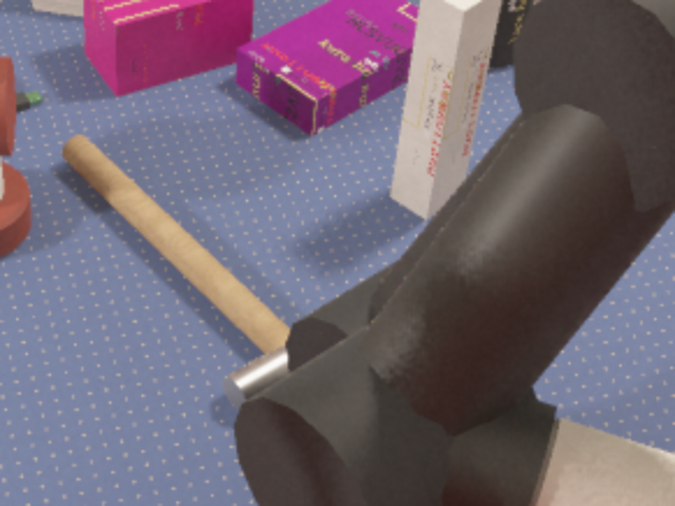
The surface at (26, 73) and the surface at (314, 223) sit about 303 mm from each other.
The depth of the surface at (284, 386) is 652 mm.
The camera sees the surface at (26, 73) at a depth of 1254 mm.
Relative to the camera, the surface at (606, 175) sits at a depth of 606 mm.
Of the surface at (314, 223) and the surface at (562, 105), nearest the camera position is the surface at (562, 105).
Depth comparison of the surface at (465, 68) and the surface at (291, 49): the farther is the surface at (291, 49).
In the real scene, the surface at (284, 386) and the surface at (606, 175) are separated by 168 mm, point to point.
